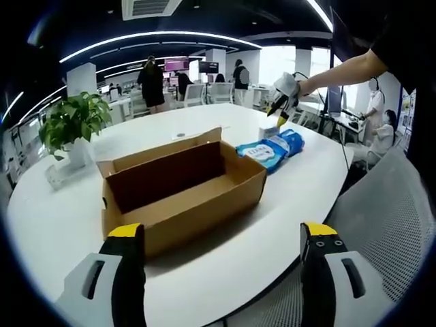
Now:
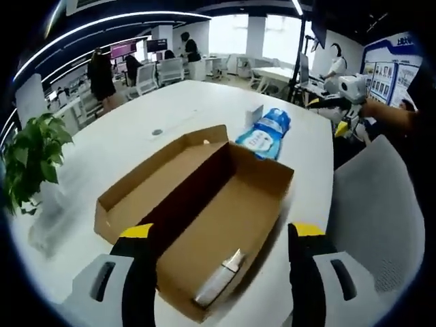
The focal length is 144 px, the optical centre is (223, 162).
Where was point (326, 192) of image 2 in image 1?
[319, 213]
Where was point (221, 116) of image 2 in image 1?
[241, 133]
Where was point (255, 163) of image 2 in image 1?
[237, 162]
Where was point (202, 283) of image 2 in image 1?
hidden
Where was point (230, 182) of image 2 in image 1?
[218, 178]
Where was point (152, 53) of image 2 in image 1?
[203, 74]
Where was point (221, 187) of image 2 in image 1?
[207, 179]
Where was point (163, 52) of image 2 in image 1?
[214, 75]
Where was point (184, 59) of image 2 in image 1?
[232, 85]
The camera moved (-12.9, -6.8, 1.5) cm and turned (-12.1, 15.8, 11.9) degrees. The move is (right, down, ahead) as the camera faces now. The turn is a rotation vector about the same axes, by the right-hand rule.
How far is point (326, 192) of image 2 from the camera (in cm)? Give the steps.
Match in image 1: (319, 213)
Lens distortion: too large to triangulate
Estimated depth ≈ 31.4 cm
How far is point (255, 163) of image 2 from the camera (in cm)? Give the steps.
Match in image 1: (237, 162)
Lens distortion: small
Corrected for the turn = (237, 162) rotated by (12.1, -15.8, -11.9) degrees = (193, 132)
Parallax in x = 193 - 255 = -62 px
Pixels from centre = 193 - 223 = -30 px
Depth = (focal length × move right - pixels from centre × move ahead) / parallax = (144 × (-12.9) - (-30) × 1.5) / (-62) = (-1857.6 - (-45)) / (-62) = -1812.6 / (-62) = 29.2 cm
